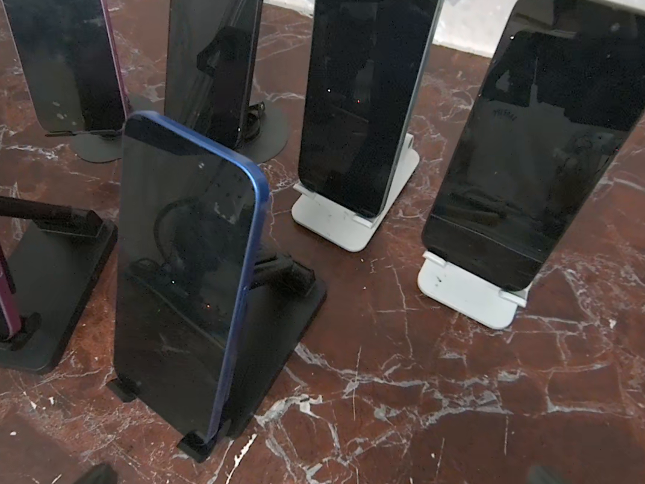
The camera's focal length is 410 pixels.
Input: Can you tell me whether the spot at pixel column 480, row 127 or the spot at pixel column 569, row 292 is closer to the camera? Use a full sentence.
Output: In the depth comparison of the spot at pixel column 480, row 127 and the spot at pixel column 569, row 292, the closer one is the spot at pixel column 480, row 127.
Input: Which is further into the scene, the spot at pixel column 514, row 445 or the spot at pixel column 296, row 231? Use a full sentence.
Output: Between the spot at pixel column 514, row 445 and the spot at pixel column 296, row 231, the one lying at greater depth is the spot at pixel column 296, row 231.
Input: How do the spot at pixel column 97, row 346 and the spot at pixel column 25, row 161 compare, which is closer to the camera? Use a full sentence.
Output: Looking at the spot at pixel column 97, row 346 and the spot at pixel column 25, row 161, the camera sits closer to the spot at pixel column 97, row 346.
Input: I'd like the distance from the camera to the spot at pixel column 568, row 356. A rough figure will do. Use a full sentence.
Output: The spot at pixel column 568, row 356 sits 10 in from the camera.
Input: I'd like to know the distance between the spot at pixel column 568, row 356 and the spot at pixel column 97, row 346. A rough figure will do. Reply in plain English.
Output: Straight-line distance, the spot at pixel column 568, row 356 to the spot at pixel column 97, row 346: 12 in.
